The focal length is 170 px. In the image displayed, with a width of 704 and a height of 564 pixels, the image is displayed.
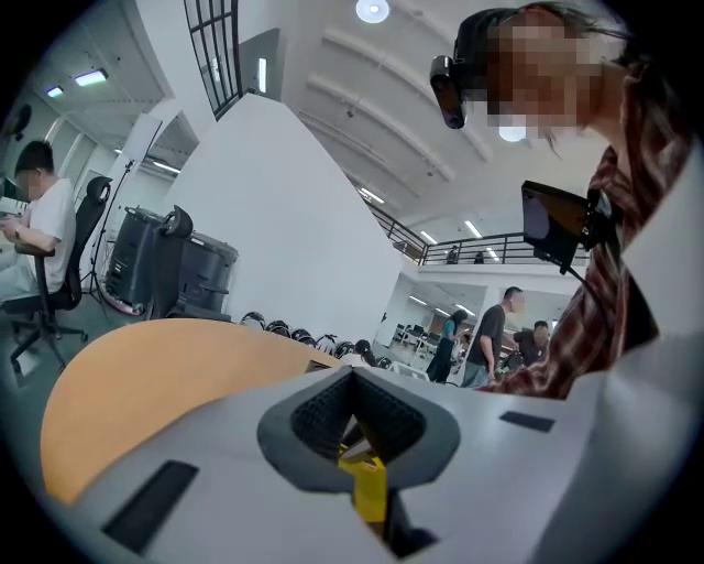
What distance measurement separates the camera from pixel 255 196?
198.7 centimetres

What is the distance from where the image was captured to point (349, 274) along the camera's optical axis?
266.1 centimetres

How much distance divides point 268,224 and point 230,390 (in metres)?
2.235

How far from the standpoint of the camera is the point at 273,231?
6.991ft

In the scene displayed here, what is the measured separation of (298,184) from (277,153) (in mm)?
634

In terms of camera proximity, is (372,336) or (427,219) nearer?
(372,336)

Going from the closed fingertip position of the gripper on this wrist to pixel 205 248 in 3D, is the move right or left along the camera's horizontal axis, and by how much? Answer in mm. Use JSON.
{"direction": "left", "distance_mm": 1400}

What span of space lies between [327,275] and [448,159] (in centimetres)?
559.9

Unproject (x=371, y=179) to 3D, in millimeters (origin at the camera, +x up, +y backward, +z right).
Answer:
(4564, -6410, 897)

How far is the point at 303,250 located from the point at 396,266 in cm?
174.7

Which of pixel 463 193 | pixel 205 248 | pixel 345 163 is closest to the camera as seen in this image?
pixel 205 248

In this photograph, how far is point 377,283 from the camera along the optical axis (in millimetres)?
2926

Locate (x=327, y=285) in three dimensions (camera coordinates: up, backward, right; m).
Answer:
(-0.016, -2.517, -0.355)

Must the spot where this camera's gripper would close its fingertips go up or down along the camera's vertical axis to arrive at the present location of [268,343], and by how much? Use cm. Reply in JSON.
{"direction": "down", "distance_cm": 23.0}

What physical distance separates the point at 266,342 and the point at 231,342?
0.593ft

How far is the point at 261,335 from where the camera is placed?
768 mm

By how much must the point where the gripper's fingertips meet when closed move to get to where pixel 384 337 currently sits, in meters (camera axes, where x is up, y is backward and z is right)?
(-2.245, -6.833, 1.470)

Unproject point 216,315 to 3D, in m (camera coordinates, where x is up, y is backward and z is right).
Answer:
(-0.164, -0.734, -0.713)

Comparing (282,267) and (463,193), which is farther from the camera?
(463,193)

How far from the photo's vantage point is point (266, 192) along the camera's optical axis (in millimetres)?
2038

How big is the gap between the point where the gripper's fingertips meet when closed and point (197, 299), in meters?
1.921

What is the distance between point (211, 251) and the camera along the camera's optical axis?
130.8cm

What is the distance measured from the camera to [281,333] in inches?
75.21

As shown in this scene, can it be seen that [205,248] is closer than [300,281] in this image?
Yes

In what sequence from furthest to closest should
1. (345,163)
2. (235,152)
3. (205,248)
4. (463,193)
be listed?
(345,163), (463,193), (235,152), (205,248)

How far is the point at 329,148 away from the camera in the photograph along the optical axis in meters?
5.386

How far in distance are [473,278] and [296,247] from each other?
4.127 metres
